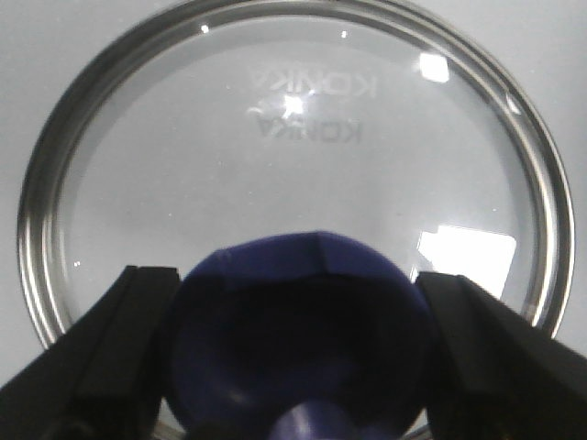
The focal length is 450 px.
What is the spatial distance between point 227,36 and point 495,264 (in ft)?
0.378

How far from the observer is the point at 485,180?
0.483 feet

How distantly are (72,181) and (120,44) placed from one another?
0.155 feet

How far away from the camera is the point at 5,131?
144 mm

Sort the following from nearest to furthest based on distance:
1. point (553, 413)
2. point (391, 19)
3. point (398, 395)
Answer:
1. point (553, 413)
2. point (398, 395)
3. point (391, 19)

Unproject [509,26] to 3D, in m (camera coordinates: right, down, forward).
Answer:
(0.065, -0.052, 0.136)

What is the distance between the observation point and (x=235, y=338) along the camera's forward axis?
9.1 cm

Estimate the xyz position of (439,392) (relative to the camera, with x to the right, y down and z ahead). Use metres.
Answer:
(0.028, 0.037, 0.086)

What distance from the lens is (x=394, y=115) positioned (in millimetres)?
143

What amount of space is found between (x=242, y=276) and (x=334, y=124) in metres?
0.070

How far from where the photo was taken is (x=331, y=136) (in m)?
0.144

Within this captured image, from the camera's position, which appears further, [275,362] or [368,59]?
[368,59]

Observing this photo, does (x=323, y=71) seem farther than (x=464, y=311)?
Yes

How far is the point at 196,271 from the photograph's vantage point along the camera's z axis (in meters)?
0.091

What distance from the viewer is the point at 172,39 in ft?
0.450

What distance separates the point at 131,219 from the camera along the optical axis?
5.94 inches

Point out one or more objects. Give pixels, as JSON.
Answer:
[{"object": "clear glass lid", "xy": [294, 157]}]
